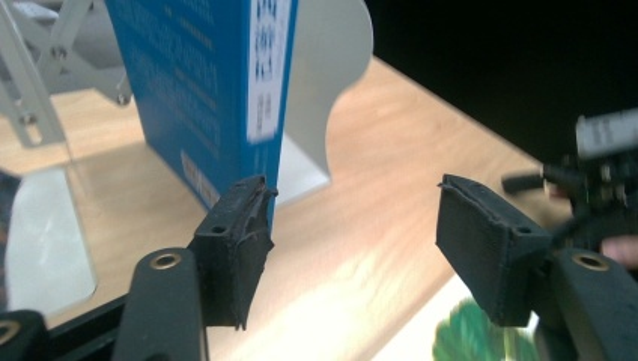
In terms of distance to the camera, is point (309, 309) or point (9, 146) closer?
point (309, 309)

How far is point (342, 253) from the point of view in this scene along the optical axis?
0.930ft

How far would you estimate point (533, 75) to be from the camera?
2.821 ft

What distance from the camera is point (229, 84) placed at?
0.518ft

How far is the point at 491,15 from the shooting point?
951 mm

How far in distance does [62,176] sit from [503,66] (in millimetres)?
1047

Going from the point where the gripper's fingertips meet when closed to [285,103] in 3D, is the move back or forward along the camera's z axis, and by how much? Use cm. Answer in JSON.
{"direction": "forward", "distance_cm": 6.0}

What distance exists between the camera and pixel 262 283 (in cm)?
25.0

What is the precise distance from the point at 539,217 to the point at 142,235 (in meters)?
0.401

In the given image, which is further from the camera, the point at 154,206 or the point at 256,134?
the point at 154,206

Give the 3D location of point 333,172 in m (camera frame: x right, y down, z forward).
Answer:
(0.015, -0.009, 0.354)

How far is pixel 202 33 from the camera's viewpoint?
0.519 feet

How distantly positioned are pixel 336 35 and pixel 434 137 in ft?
0.765

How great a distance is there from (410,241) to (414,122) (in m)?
0.213

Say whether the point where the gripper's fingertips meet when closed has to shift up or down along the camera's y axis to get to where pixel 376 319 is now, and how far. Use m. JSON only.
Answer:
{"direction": "down", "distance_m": 0.098}

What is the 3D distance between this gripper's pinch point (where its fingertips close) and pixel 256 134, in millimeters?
83

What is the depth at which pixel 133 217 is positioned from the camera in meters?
0.267

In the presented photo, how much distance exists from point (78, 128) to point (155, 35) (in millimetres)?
187

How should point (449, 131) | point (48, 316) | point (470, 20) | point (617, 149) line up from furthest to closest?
1. point (470, 20)
2. point (449, 131)
3. point (617, 149)
4. point (48, 316)

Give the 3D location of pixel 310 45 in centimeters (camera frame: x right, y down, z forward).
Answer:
(-0.8, -12.3, 29.7)

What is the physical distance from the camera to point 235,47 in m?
0.141

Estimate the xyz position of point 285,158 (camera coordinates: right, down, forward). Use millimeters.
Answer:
(-37, -24, 350)

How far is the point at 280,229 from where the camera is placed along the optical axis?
28.8 centimetres

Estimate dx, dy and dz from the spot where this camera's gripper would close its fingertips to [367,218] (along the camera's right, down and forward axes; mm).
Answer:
(37, 30, 204)

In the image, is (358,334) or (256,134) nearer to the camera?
(256,134)

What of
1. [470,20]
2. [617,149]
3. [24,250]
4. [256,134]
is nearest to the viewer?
[256,134]

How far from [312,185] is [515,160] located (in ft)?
0.995
